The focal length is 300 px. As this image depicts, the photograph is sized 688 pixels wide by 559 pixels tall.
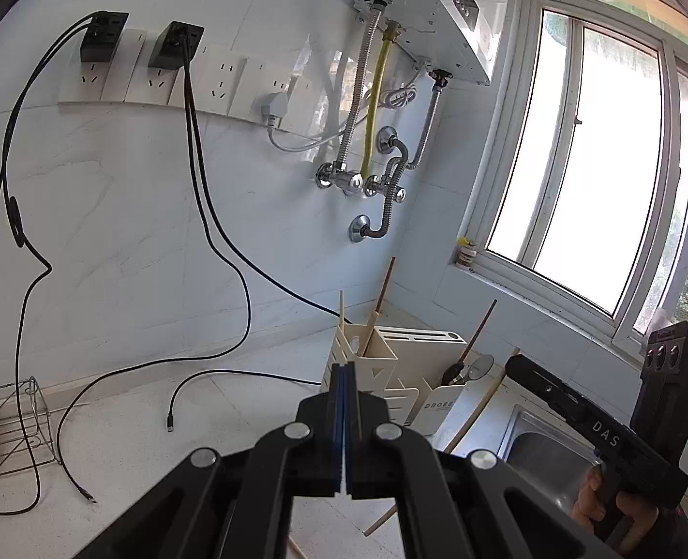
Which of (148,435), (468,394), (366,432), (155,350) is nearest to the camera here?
(366,432)

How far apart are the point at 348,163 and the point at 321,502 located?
0.555 metres

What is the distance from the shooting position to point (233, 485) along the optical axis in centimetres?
6.0

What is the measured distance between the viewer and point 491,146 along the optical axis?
67.7 cm

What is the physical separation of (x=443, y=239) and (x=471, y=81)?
41.9 cm

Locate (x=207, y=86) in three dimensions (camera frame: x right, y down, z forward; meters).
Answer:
(-0.166, -0.241, 0.280)

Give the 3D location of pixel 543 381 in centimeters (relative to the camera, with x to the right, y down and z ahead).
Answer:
(13.3, 6.5, 15.7)

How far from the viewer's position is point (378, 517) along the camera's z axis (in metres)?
0.281

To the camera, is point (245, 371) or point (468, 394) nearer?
point (245, 371)

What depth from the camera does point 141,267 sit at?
327 millimetres

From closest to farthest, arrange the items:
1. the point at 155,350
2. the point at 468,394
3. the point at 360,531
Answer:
the point at 360,531, the point at 155,350, the point at 468,394

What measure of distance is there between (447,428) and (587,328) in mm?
472

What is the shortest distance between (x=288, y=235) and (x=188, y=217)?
19.0cm

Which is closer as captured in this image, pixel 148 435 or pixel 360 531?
pixel 360 531

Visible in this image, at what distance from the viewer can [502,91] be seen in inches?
24.12

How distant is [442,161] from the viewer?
72.8 cm

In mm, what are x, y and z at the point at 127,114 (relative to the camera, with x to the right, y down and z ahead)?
(-243, -192, 229)

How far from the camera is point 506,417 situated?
1.726 feet

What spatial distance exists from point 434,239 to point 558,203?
1.272 ft

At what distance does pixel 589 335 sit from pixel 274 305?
0.756 m

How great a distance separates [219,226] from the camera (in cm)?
39.0

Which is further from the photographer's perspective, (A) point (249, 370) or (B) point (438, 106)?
(B) point (438, 106)

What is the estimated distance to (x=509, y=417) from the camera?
52.9 cm
